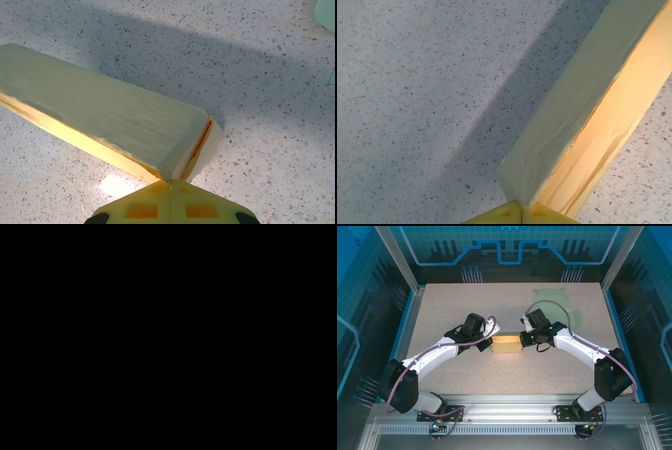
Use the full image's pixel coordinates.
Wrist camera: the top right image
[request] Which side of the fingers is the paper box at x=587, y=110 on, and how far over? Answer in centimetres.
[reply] right: 2.6 centimetres
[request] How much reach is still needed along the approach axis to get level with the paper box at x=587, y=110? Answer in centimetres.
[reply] around 1.8 centimetres
